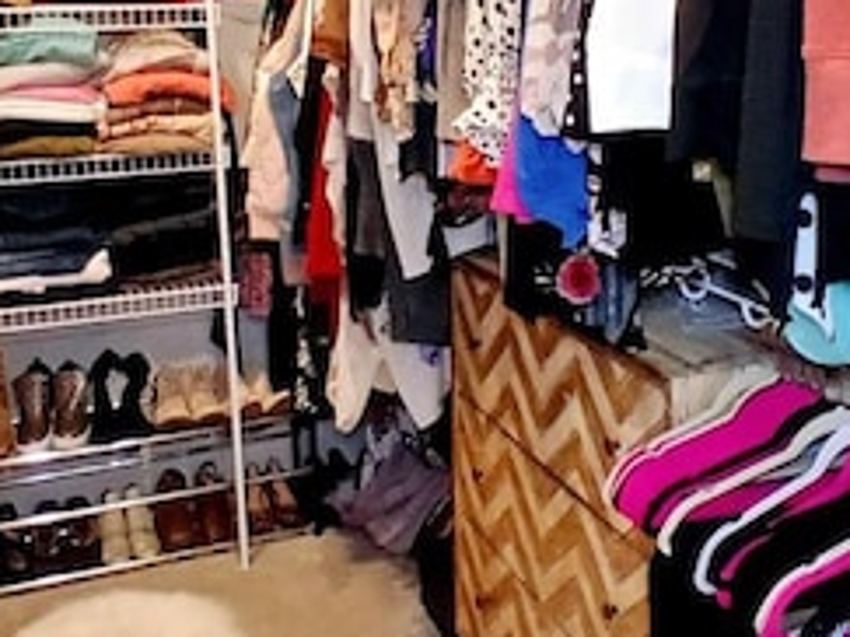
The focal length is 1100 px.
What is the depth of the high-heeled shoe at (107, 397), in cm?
262.9
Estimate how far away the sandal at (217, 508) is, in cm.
270.4
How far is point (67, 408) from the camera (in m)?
2.533
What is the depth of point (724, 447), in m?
1.349
